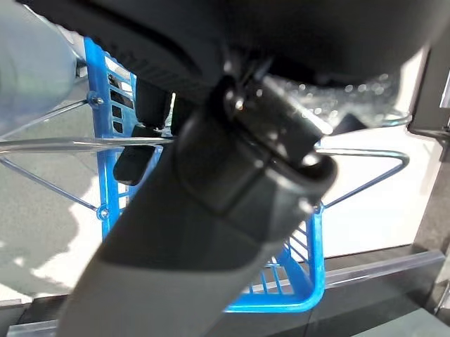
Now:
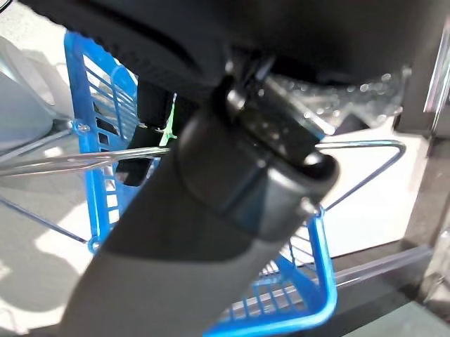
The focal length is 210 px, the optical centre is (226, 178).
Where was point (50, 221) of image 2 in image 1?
[62, 189]
